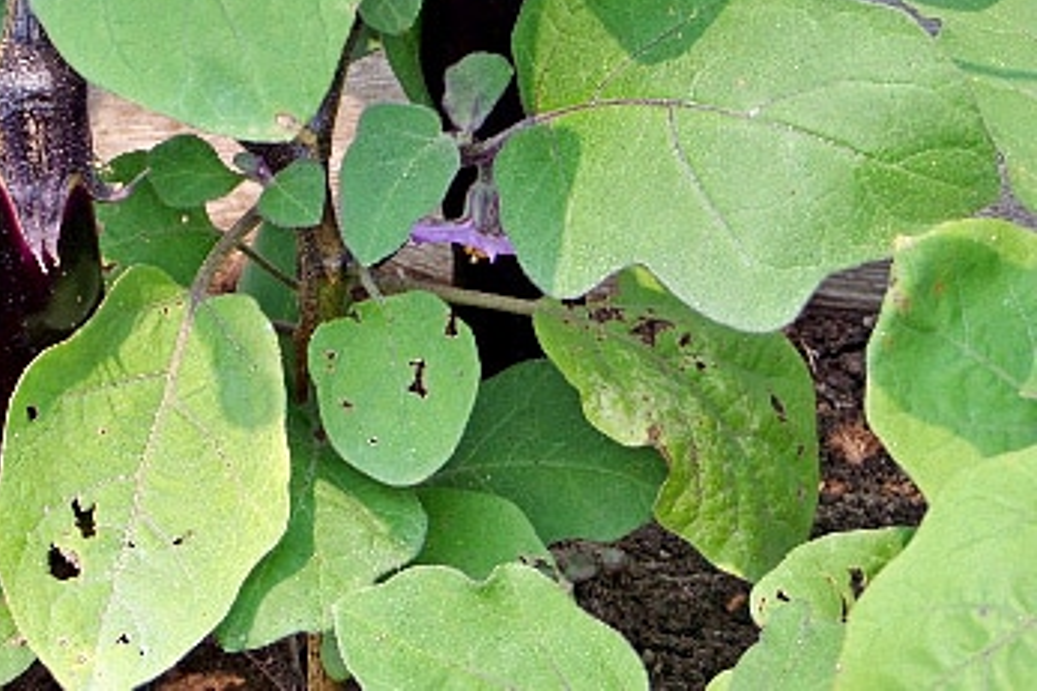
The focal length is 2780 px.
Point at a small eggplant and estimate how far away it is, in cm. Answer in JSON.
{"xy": [19, 249], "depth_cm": 92.5}
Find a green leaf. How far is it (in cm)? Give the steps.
Location: (730, 124)
Edge pixels: (533, 112), (987, 142)
Apparent span = √((987 - 533)² + (142 - 112)²) = 455 px
Real span ≈ 14.8 cm
Depth = focal length · real span / apparent span = 2780 · 14.8 / 455 = 90.4 cm
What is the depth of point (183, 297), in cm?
97.2
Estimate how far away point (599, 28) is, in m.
0.945
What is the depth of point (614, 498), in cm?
103.0
